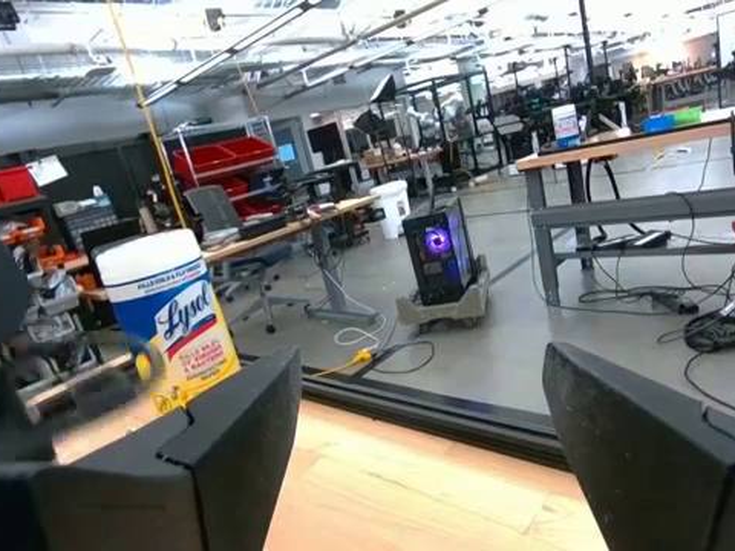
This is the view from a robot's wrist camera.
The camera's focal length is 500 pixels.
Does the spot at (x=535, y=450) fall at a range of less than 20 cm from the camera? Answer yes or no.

No.

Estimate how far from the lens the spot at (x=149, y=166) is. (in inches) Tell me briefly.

Looking through the camera, the spot at (x=149, y=166) is about 183.3 in away.

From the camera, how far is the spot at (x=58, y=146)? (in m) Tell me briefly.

The spot at (x=58, y=146) appears at a camera distance of 4.361 m.

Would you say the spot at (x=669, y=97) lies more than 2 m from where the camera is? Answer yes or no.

Yes.

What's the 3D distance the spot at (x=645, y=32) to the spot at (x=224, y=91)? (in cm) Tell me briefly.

The estimated distance from the spot at (x=224, y=91) to the spot at (x=645, y=32) is 376.5 cm.

